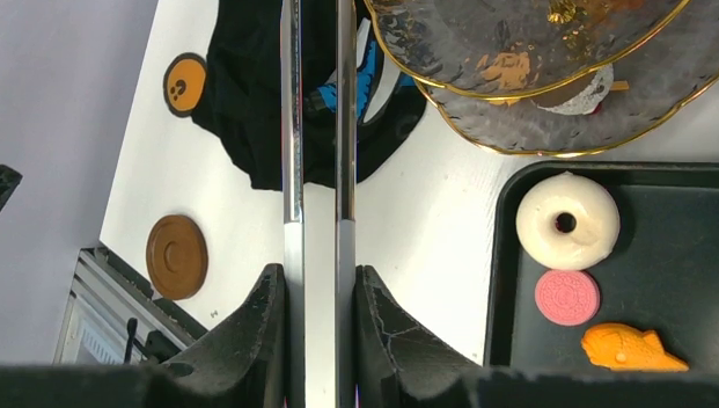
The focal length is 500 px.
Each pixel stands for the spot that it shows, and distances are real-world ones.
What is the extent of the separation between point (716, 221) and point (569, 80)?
17.0 cm

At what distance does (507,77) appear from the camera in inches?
11.04

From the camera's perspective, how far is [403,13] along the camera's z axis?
1.055 ft

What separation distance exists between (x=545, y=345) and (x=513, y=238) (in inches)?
3.43

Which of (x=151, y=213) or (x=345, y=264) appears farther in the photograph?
(x=151, y=213)

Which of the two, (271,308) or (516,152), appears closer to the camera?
(271,308)

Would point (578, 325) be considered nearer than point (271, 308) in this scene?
No

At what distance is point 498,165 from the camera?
421mm

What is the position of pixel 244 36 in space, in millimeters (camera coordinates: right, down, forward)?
(-121, -175, 522)

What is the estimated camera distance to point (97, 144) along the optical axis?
718 millimetres

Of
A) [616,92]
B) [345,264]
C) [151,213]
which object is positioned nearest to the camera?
[345,264]

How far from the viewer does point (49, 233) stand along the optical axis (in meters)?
0.712

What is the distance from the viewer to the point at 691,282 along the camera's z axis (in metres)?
0.348

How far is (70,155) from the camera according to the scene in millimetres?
692

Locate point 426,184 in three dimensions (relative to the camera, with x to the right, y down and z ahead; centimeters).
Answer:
(5.9, -1.7, 45.3)

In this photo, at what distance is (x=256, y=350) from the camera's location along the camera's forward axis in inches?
3.22

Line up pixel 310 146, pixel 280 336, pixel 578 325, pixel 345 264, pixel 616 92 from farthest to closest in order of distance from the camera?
pixel 310 146
pixel 578 325
pixel 616 92
pixel 345 264
pixel 280 336

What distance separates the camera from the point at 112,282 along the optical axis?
706mm

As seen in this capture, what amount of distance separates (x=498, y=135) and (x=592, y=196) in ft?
0.271

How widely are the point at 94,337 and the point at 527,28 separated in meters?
0.726

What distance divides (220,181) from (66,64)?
0.908 ft

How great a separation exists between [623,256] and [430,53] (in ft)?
0.674

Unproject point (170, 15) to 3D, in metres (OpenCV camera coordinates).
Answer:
(-0.250, -0.248, 0.650)
